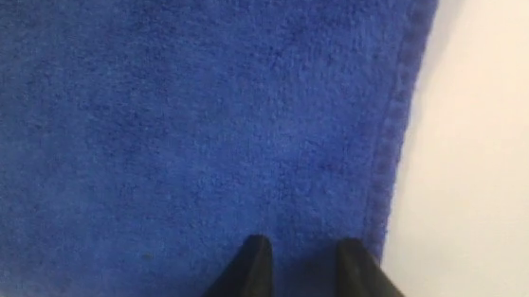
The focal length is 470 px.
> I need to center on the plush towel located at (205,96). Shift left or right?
left
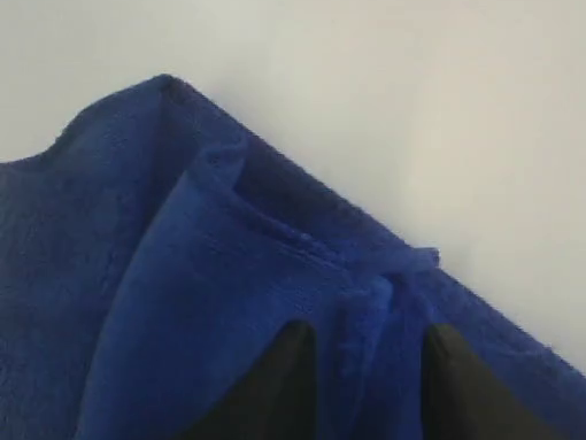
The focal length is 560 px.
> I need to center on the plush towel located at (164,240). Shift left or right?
left
